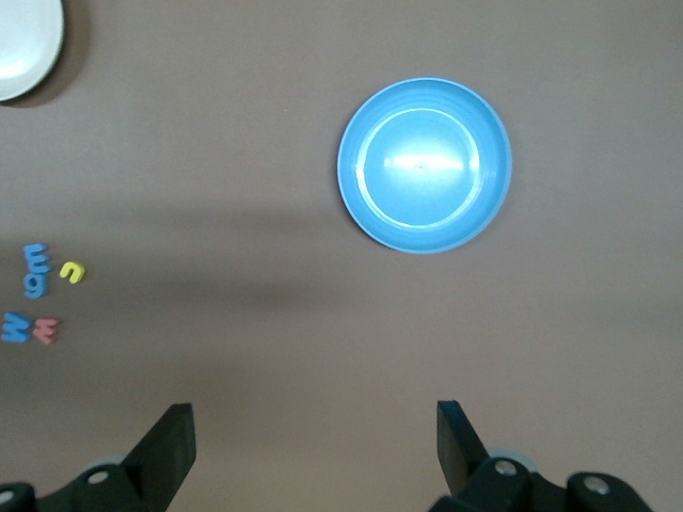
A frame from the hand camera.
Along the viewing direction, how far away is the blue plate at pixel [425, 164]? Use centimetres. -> approximately 48.7 cm
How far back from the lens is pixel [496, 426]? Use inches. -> approximately 21.4 in
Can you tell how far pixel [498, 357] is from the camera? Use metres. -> approximately 0.528 m
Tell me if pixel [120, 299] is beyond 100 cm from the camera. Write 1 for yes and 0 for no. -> 0
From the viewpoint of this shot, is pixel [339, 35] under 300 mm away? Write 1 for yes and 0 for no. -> 0
